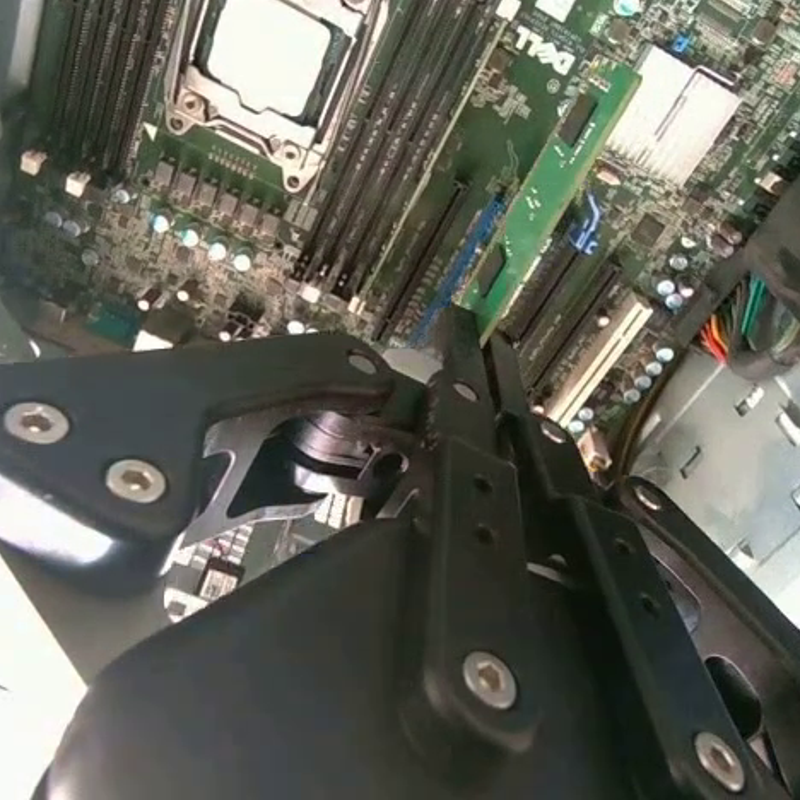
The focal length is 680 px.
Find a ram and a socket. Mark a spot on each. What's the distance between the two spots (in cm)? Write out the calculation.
Ram: pixel (551, 192), depth ≈ 15.8 cm
Socket: pixel (270, 57), depth ≈ 27.6 cm
Gap in the image plane ≈ 12.8 cm
Depth gap = 27.6 − 15.8 = 11.8 cm
Distance = √(gap in the image plane² + depth gap²) = √(12.8² + 11.8²) = 17.4 cm
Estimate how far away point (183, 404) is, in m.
0.09
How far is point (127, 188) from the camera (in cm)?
31.2
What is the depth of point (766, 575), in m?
0.24
